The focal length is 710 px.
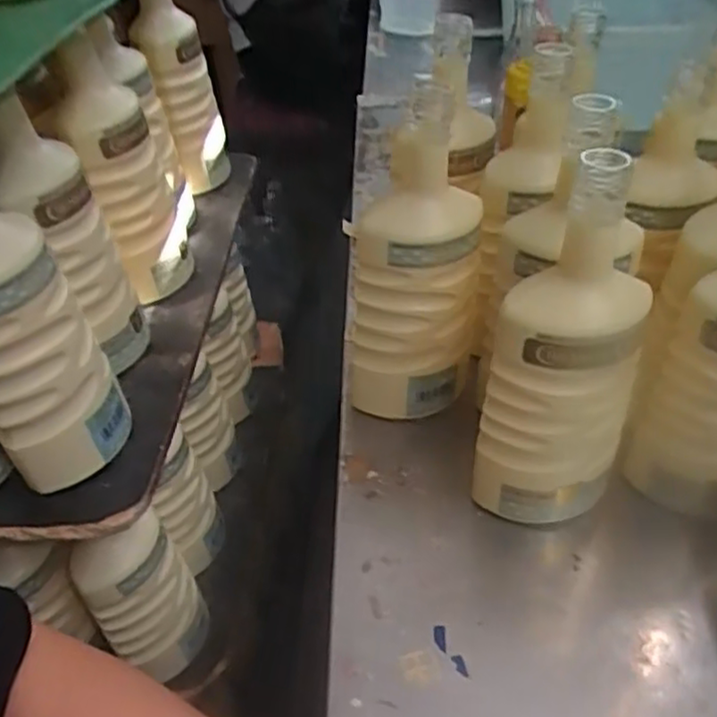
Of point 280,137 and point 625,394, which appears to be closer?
point 625,394

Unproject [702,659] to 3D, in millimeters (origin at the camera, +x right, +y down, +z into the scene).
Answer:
(219, 192, 420)

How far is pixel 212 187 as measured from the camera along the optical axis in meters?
0.81

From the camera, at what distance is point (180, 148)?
2.447 feet

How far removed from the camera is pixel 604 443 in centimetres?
45.8

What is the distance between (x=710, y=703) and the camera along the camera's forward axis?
397 mm

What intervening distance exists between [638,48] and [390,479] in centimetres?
61.2

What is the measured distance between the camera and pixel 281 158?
1355 mm

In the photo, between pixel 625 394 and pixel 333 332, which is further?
pixel 333 332

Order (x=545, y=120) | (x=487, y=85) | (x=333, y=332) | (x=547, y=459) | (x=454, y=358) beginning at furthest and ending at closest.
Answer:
1. (x=333, y=332)
2. (x=487, y=85)
3. (x=454, y=358)
4. (x=545, y=120)
5. (x=547, y=459)

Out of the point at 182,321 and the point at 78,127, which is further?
the point at 182,321

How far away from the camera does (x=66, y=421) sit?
49.5cm

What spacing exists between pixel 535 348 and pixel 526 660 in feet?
0.64

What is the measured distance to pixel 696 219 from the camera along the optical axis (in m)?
0.53

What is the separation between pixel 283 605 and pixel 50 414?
0.76m

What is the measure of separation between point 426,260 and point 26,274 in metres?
0.25

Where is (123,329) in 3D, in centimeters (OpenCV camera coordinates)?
(-19.1, -2.2, 60.1)

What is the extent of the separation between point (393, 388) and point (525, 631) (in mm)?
216

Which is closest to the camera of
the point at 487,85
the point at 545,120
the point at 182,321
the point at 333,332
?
the point at 545,120

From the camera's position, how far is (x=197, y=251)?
750mm

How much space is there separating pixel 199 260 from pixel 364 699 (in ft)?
1.56

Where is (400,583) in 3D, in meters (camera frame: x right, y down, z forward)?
(0.029, 0.154, 0.469)

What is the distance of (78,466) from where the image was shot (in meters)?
0.52
